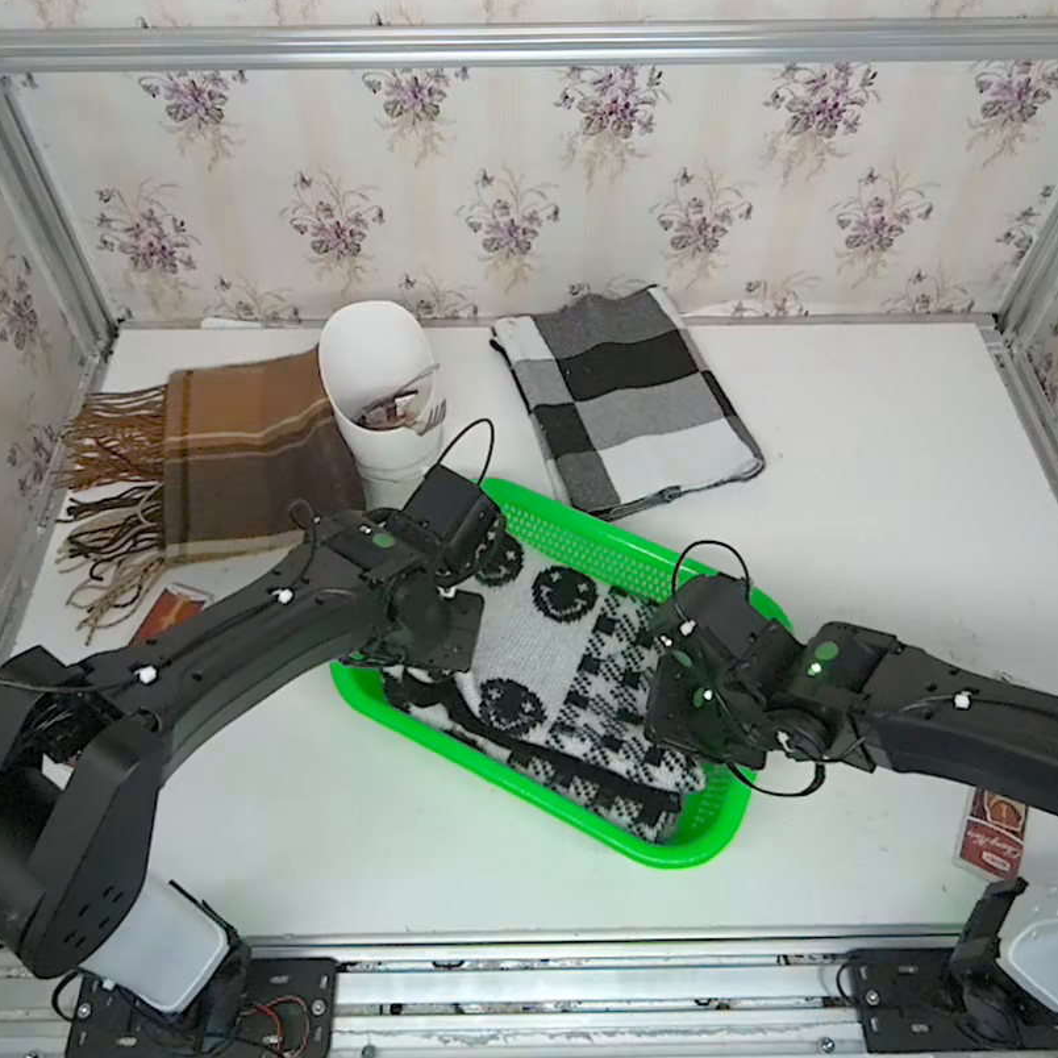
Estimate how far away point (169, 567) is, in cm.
99.1
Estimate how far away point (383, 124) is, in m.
1.066
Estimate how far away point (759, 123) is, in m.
1.071
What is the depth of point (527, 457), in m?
1.097
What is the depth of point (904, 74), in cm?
103.0
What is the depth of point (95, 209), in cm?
113.4
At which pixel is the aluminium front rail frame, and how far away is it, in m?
(729, 1042), 0.737 m
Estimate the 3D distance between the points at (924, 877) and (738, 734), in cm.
27.4
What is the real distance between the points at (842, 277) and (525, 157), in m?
0.450
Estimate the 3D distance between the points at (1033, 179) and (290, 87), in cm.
84.8
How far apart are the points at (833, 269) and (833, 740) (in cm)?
77.1
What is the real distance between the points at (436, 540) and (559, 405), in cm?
45.5
